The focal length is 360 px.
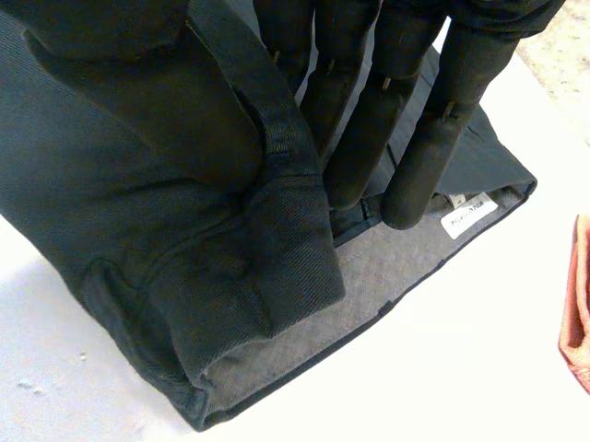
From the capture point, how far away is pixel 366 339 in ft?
0.615

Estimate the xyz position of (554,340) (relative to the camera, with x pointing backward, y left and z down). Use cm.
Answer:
(-27.3, -19.9, 9.3)

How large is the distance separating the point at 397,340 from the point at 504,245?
16.1 cm

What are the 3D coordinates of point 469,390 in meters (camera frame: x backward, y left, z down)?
(-0.208, -0.103, 0.100)

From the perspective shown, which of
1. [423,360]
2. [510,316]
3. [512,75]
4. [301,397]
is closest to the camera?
[301,397]

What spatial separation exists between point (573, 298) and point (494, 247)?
3.50 inches

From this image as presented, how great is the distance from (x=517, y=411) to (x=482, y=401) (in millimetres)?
32

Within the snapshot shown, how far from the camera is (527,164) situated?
1.318ft

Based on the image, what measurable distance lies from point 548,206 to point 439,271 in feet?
0.737

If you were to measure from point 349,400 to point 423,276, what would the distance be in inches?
3.72

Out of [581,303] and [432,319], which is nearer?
[432,319]

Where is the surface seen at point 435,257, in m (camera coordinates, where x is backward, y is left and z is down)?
(-0.239, -0.095, 0.026)

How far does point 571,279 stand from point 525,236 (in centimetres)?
5.7

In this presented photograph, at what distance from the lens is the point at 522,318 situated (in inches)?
10.43

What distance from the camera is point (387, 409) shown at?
0.176 metres

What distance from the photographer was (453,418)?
19.3 cm

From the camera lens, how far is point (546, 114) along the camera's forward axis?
1.764 feet

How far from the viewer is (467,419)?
0.198m

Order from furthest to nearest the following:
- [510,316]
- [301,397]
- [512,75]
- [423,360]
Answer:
1. [512,75]
2. [510,316]
3. [423,360]
4. [301,397]

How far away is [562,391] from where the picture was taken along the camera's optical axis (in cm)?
25.0

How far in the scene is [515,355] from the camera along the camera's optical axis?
0.242 meters

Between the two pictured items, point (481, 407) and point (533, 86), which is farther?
point (533, 86)

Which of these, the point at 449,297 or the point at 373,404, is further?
the point at 449,297
